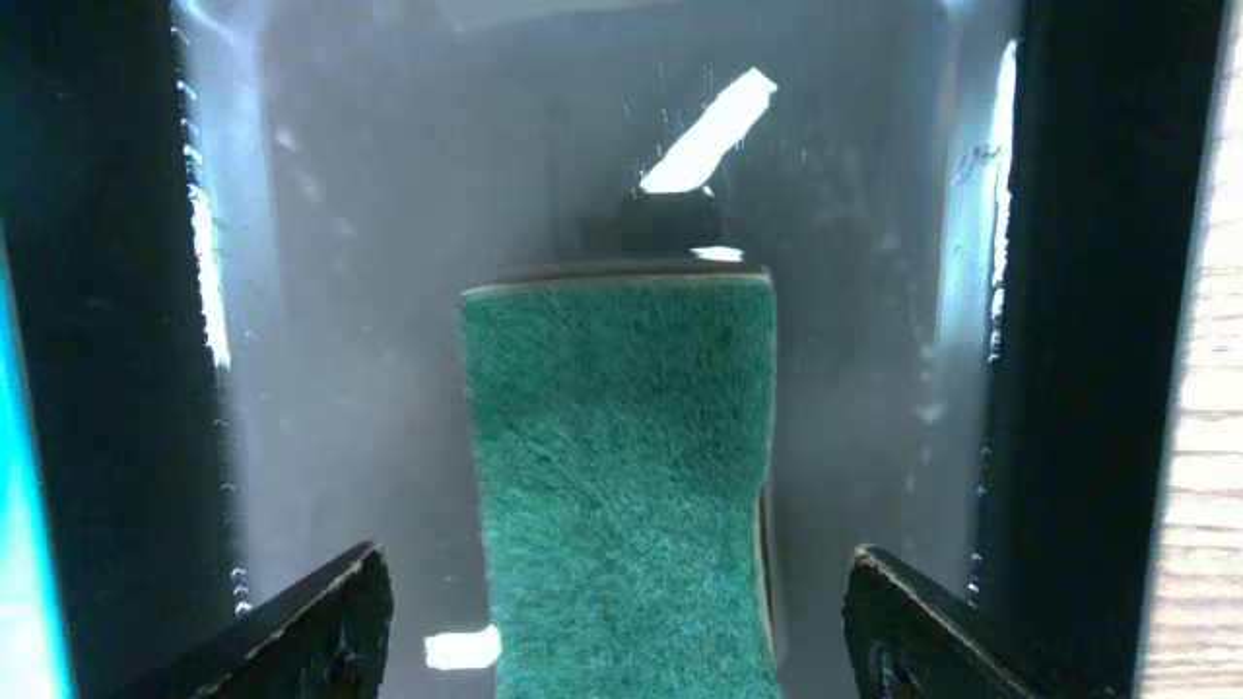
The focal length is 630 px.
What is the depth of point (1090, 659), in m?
0.114
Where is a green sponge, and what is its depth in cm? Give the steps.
Position in the image: (618, 362)
Edges: (480, 486), (762, 481)
Size in the image = √((762 − 480)² + (486 − 481)²) = 282 px
Actual size ≈ 5.0 cm
Depth = focal length × actual size / size in the image = 630 × 5.0 / 282 = 11.2 cm
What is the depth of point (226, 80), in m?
0.132
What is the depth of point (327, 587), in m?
0.077
